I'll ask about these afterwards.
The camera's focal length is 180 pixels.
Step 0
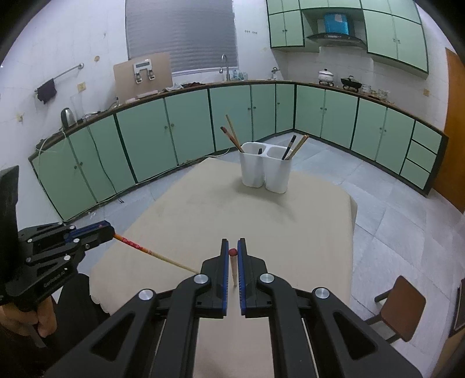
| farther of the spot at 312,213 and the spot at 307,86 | The spot at 307,86. |
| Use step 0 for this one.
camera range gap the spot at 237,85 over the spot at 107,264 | 120.4 cm. |
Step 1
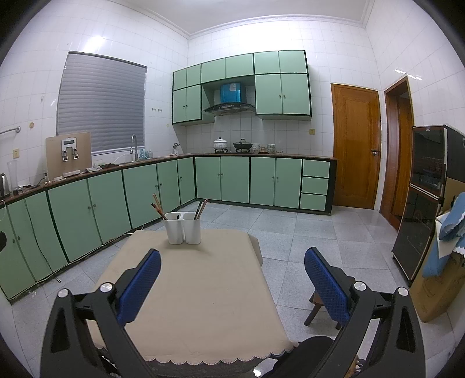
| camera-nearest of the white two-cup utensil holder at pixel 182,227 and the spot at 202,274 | The spot at 202,274. |
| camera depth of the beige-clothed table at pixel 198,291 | 47.2 cm. |
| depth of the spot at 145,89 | 216.5 cm. |
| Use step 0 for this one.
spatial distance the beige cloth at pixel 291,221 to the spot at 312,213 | 7.0 cm. |
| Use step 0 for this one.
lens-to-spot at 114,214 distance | 125.5 cm. |
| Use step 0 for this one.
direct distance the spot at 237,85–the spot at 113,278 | 184.8 cm. |
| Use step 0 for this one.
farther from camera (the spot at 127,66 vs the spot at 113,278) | The spot at 127,66. |
